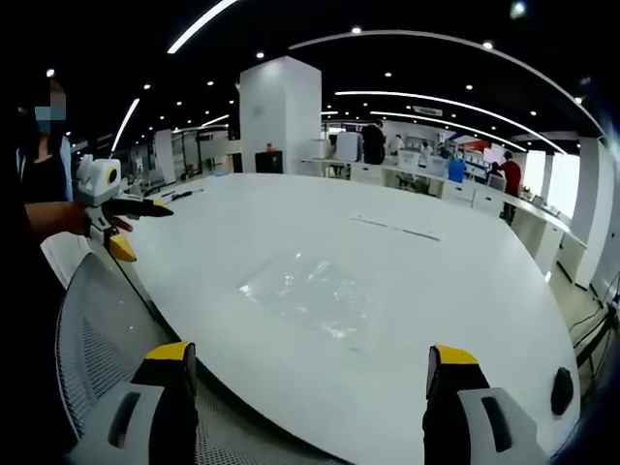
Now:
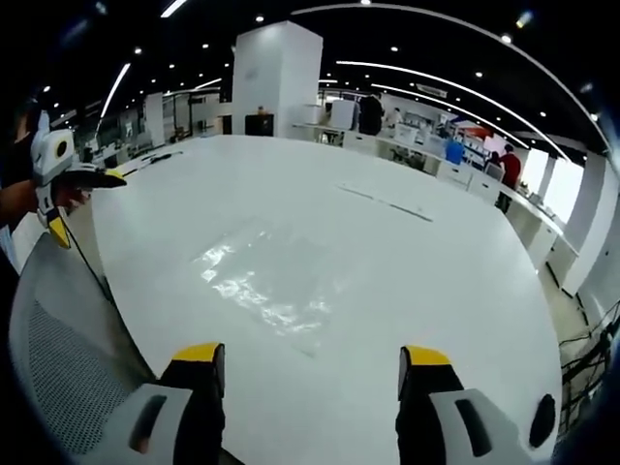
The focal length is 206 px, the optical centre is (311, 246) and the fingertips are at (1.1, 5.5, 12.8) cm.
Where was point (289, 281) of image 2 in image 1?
[326, 299]
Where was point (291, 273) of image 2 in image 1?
[327, 293]
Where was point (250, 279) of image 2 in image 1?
[292, 299]
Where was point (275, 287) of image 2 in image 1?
[316, 304]
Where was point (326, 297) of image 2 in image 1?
[360, 310]
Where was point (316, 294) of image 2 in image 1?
[351, 307]
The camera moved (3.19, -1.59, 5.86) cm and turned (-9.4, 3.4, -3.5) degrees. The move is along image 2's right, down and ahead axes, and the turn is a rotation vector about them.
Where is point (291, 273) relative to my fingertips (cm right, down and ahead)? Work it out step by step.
Match in image 1: (327, 293)
Lens distortion: small
With the camera's turn undone = (327, 293) rotated by (9.4, -3.4, 3.5) degrees = (313, 259)
Shift in x = 313 - 291 = 22 px
Pixels from centre = 313 - 311 = 2 px
Depth = (focal length × move right - pixels from centre × move ahead) / shift = (206 × 3.19 - 2 × 5.86) / 22 = (657.14 - 11.72) / 22 = 645.42 / 22 = 29.3 cm
Right of the camera = (x - centre x) × depth / focal length = (291 - 311) × 29.3 / 206 = -2.8 cm
Down from the camera = (y - centre y) × depth / focal length = (273 - 246) × 29.3 / 206 = 3.8 cm
From the fingertips = (right, down, depth) - fingertips = (-2.8, 3.8, 29.3) - (1.1, 5.5, 12.8) = (-3.9, -1.7, 16.5) cm
Would closing now pinch that exact spot? no
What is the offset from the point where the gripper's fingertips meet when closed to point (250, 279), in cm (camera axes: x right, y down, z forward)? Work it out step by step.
Match in image 1: (292, 299)
Lens distortion: too large to triangulate
Estimated depth ≈ 27.7 cm
Right of the camera ≈ -8.5 cm
Down from the camera ≈ 4.6 cm
From the fingertips = (right, down, depth) - fingertips = (-8.5, 4.6, 27.7) - (1.1, 5.5, 12.8) = (-9.6, -0.9, 14.9) cm
Would closing now pinch that exact spot? no
